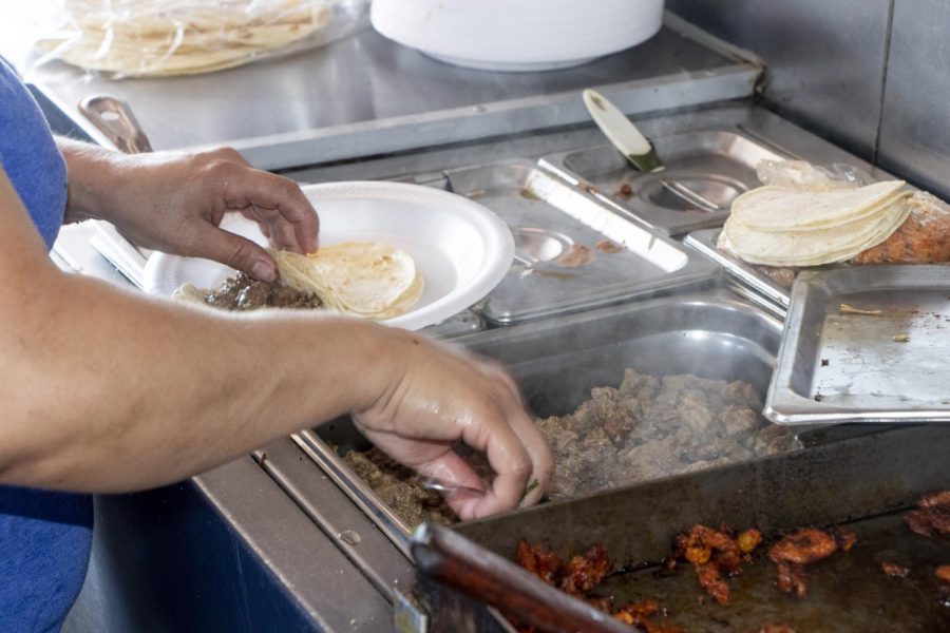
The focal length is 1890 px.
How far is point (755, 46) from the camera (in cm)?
175.0
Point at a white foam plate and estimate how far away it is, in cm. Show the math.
Pixel: (391, 219)
Endpoints: (150, 257), (511, 242)
Apparent span = sqrt((511 - 150)^2 + (257 - 242)^2) = 361 px
Real span: about 28.0 cm
Distance from the camera = focal length * real span / apparent span = 1890 * 28.0 / 361 = 146.6 cm
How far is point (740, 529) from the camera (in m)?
1.18
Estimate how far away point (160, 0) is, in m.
1.85
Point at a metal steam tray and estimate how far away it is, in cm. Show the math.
Pixel: (586, 364)
Endpoints: (311, 457), (763, 313)
Apparent span = sqrt((763 - 311)^2 + (457 - 313)^2) = 474 px
Real span: about 34.8 cm
Distance from the camera = focal length * real span / apparent span = 1890 * 34.8 / 474 = 138.8 cm
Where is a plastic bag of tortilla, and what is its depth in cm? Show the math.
Pixel: (811, 175)
Endpoints: (756, 172), (873, 179)
Apparent span = sqrt((873 - 756)^2 + (179 - 172)^2) = 117 px
Real span: about 9.2 cm
Distance from the camera = focal length * real span / apparent span = 1890 * 9.2 / 117 = 148.6 cm
